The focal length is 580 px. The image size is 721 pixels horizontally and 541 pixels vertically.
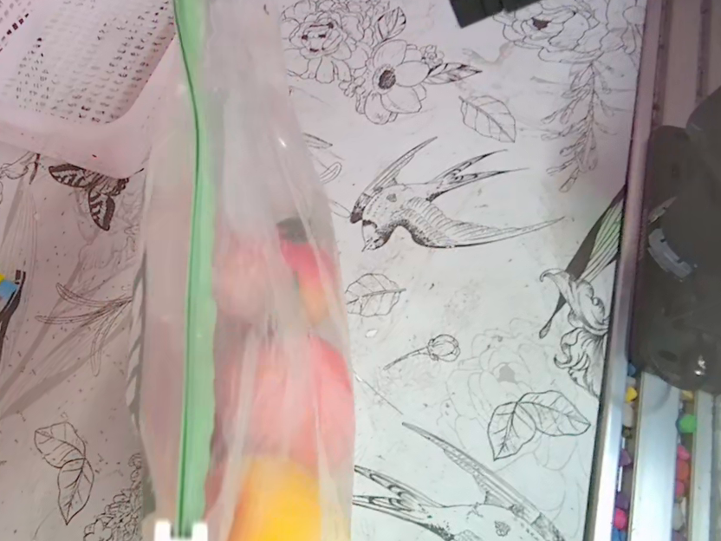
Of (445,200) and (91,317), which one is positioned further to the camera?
(445,200)

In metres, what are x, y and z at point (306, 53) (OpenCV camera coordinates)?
(-0.056, -0.200, 0.577)

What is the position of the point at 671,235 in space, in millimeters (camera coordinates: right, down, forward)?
(201, -24, 486)

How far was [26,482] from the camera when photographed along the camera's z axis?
0.36m

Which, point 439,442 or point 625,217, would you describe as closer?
point 439,442

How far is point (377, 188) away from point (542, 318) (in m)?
0.15

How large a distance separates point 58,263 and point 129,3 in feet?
0.99

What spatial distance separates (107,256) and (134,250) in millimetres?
23

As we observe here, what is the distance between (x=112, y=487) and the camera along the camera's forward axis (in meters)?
0.37

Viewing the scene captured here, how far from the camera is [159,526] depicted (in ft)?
0.30

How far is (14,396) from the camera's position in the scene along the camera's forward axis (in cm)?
38.6

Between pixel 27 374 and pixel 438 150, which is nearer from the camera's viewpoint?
pixel 27 374

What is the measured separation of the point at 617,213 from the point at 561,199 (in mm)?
39

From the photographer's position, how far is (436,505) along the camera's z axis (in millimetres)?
406

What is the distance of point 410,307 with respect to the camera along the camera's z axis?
0.47 m

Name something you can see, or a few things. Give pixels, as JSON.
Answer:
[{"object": "clear plastic bag", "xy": [276, 163]}]

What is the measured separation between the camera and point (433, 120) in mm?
551

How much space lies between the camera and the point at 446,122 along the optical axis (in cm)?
55.1
